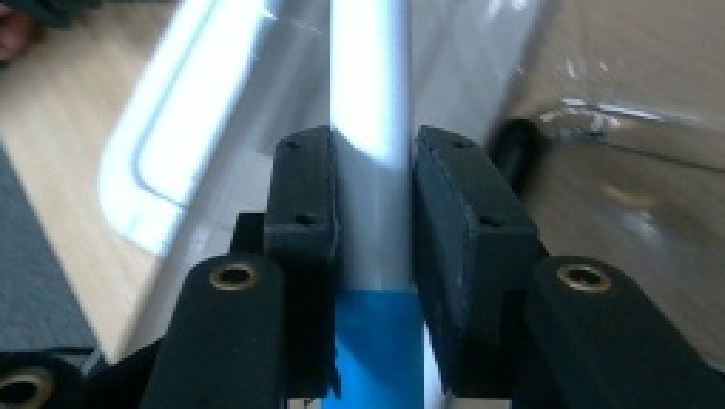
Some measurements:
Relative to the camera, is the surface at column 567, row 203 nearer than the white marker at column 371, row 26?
No
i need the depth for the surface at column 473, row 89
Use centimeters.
Its depth is about 24.4 cm.
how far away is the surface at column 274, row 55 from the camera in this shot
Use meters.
0.255 m.
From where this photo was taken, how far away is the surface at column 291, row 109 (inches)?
About 10.5 in.
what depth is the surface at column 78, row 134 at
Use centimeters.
About 32.0 cm.
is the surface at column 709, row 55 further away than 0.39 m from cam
No
